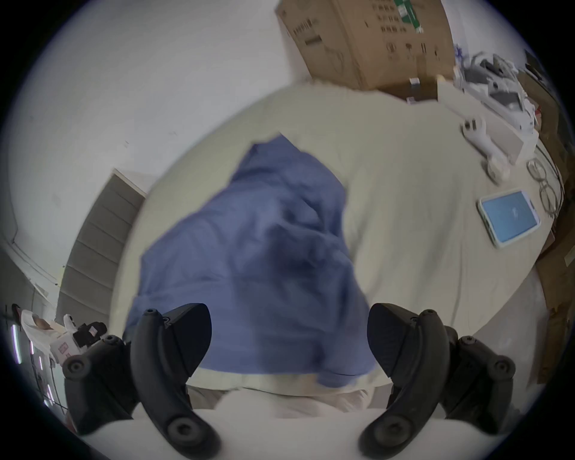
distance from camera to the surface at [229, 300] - 24.2 cm
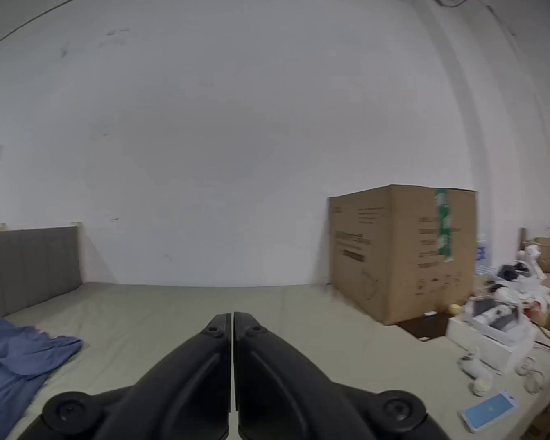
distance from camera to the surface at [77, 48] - 103.1 cm
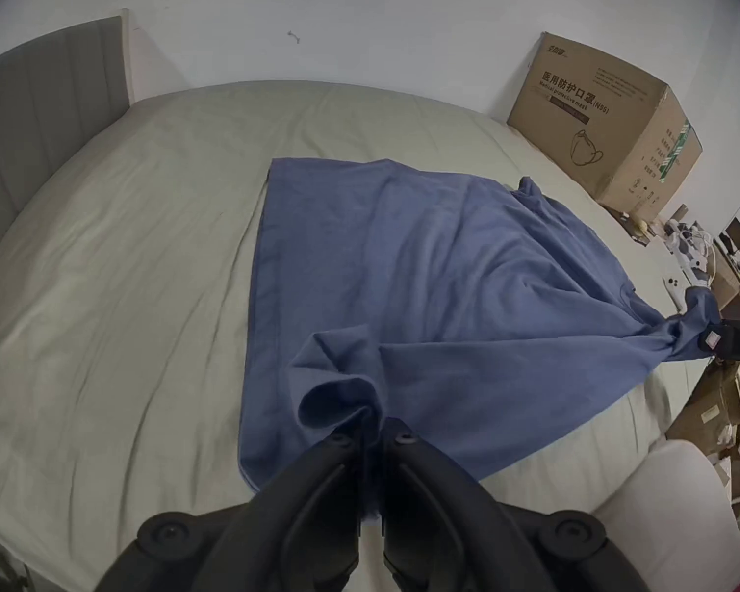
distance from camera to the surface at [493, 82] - 86.1 cm
